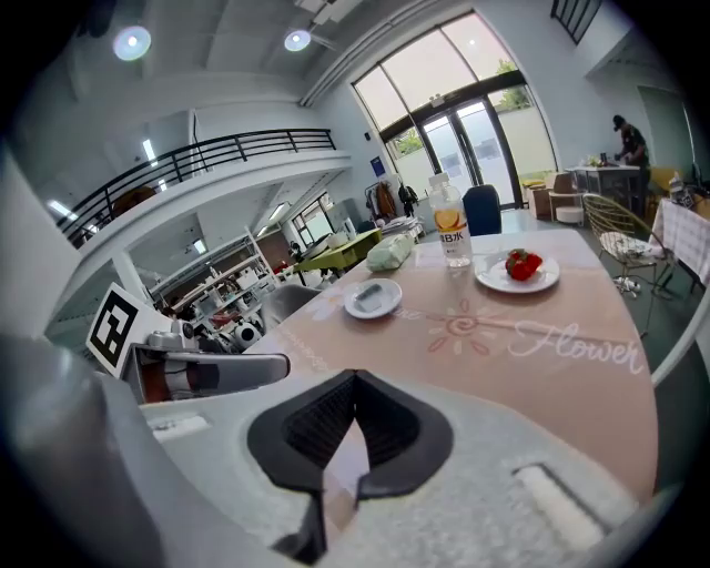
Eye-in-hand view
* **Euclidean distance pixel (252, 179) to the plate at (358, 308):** 3.5 m.
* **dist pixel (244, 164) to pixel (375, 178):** 2.9 m.
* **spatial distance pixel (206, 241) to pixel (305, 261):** 3.9 m.
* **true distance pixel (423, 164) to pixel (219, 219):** 4.9 m.
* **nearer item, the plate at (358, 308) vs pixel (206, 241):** The plate at (358, 308).
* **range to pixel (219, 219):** 3.1 m.
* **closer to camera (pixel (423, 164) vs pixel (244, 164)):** Pixel (244, 164).
